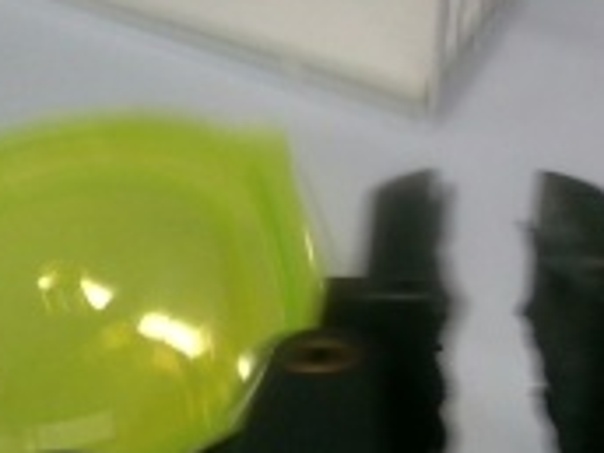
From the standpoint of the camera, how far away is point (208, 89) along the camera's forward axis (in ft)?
0.99

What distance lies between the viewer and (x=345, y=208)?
0.26 metres

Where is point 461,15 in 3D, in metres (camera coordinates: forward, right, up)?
(0.304, 0.066, 0.086)

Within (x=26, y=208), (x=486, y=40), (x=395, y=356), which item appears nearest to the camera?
(x=395, y=356)

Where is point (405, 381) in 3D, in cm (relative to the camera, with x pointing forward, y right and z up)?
(8.0, 1.1, -1.6)

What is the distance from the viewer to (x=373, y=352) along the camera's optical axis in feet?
0.24

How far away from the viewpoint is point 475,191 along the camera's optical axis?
0.26m

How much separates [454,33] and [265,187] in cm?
15.1

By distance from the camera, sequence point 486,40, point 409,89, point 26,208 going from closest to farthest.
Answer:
point 26,208 < point 409,89 < point 486,40

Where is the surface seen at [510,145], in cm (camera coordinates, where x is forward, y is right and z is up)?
(27.2, 7.7, 3.0)

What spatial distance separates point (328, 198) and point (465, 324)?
2.63 inches

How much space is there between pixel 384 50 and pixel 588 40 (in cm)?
9.5

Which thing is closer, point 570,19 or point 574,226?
point 574,226

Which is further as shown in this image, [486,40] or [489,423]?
[486,40]

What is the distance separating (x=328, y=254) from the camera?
0.24 metres

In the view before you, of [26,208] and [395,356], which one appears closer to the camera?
[395,356]

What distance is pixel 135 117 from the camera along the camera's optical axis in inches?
7.62

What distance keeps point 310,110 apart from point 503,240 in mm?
93

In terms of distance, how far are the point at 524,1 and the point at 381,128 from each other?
0.367 ft

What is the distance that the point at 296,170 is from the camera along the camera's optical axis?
0.887ft

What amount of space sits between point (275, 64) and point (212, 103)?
0.03 meters

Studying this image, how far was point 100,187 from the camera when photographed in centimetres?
18.6

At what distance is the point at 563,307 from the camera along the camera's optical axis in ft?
0.27
